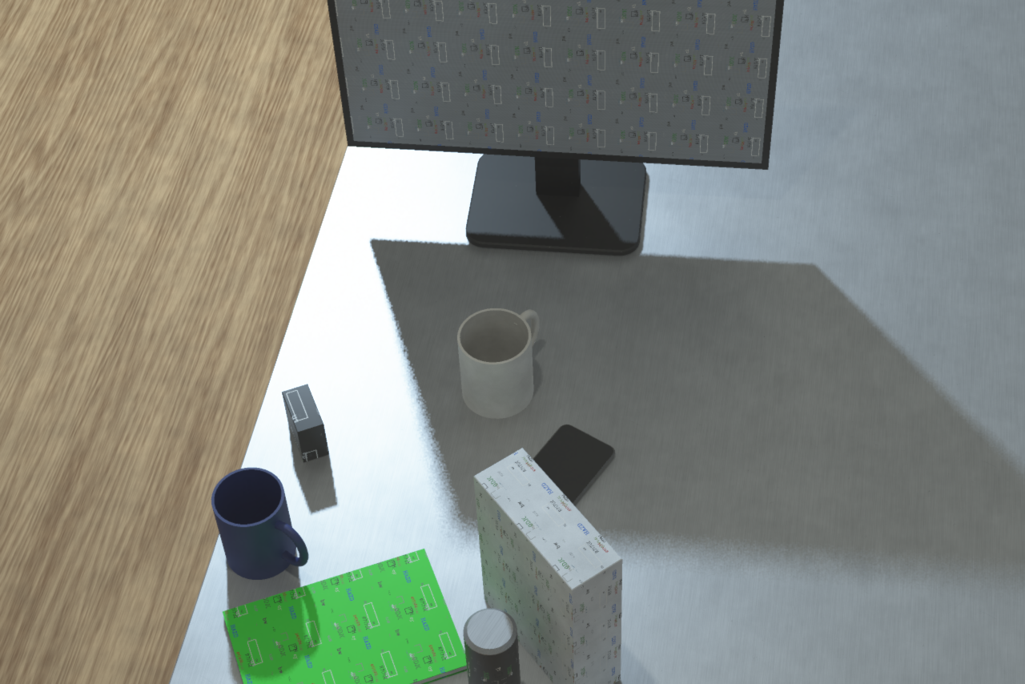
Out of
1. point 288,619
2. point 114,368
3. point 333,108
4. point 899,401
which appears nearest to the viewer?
point 288,619

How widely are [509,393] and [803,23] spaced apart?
2.613 feet

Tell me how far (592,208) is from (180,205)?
1205mm

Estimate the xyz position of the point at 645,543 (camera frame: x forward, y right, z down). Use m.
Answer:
(2.044, 0.146, 0.221)

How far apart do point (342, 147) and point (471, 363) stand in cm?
140.5

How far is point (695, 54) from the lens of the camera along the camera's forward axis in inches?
85.24

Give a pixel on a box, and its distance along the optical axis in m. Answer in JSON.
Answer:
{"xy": [549, 573], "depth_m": 1.777}

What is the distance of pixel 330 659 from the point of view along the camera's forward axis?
1.951m

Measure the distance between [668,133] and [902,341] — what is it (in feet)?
1.234

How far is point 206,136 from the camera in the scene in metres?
3.461

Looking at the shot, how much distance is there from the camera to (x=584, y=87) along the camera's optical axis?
7.298 ft

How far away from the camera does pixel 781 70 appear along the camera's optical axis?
99.84 inches

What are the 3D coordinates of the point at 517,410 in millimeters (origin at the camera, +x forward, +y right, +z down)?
(2164, 6, 79)

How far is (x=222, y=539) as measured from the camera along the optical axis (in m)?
2.003

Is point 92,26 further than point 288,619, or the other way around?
point 92,26

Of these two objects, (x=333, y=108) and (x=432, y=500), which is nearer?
(x=432, y=500)

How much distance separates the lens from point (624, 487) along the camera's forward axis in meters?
2.094

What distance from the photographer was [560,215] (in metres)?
2.360
